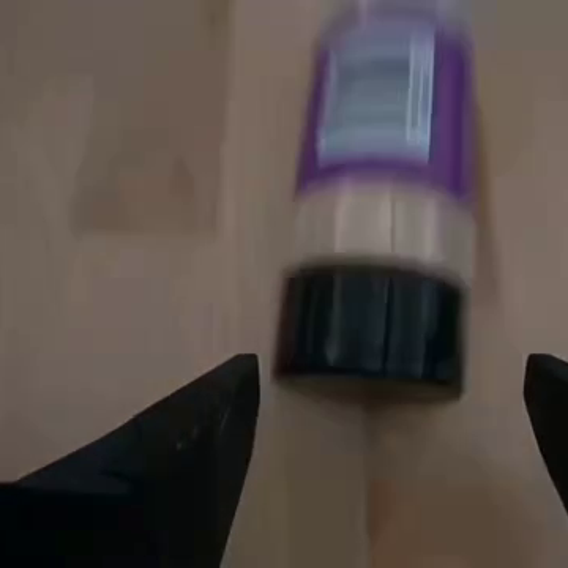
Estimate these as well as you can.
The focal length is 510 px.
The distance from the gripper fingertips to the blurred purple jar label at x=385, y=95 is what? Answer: Approximately 6.5 cm.
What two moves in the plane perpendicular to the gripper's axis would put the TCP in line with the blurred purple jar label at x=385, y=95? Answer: Left: 0.2 cm / up: 5.7 cm.
